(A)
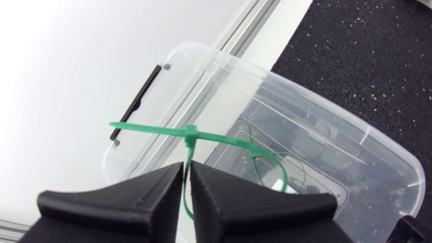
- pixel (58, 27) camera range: 19.0 centimetres.
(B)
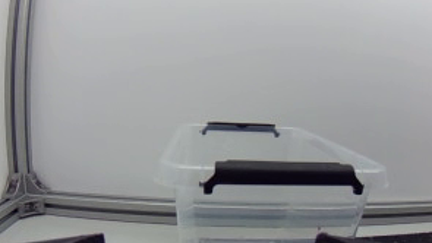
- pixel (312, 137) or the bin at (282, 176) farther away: Pixel (312, 137).
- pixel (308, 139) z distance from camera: 44.5 centimetres.
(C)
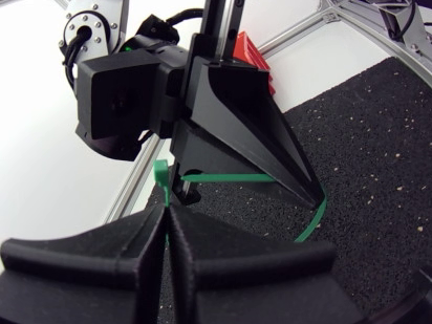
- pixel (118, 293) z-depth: 3.6 centimetres.
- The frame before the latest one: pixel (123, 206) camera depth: 58.3 centimetres.
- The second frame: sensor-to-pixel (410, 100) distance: 62.1 centimetres.
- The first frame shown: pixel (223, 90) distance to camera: 40.7 centimetres.
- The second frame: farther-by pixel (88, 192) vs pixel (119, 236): 10.9 centimetres.
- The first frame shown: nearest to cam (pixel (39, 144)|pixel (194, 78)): Pixel (39, 144).
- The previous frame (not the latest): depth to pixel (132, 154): 62.3 centimetres.
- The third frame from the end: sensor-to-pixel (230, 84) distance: 40.3 centimetres.
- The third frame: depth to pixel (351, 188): 24.2 centimetres.
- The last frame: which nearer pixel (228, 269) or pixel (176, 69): Pixel (228, 269).
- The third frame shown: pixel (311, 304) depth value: 3.5 centimetres.
